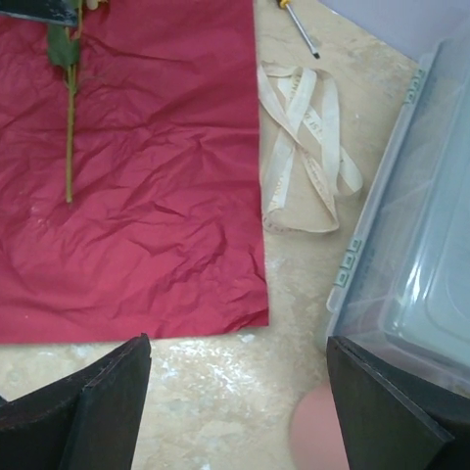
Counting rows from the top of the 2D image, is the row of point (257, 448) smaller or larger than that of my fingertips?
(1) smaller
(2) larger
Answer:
2
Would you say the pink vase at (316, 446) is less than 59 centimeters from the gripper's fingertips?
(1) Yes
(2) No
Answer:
1
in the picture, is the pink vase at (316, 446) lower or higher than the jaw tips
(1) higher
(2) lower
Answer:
2
